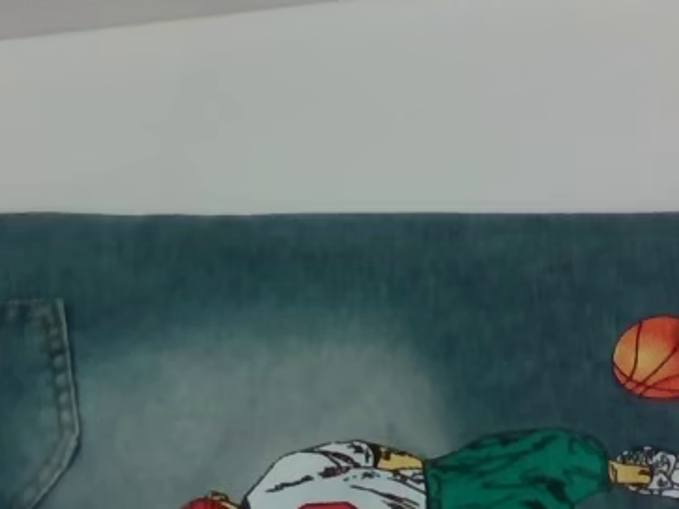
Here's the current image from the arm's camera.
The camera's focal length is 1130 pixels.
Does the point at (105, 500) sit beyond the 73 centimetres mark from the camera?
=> nope
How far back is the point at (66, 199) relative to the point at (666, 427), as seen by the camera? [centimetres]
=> about 14.3 centimetres
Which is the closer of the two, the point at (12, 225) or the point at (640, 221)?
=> the point at (640, 221)
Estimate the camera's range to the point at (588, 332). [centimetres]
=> about 35.0 centimetres
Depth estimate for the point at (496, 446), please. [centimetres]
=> about 33.6 centimetres
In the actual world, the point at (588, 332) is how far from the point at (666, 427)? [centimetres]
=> about 4.0 centimetres
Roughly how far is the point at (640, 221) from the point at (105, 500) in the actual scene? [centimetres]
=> about 19.5 centimetres
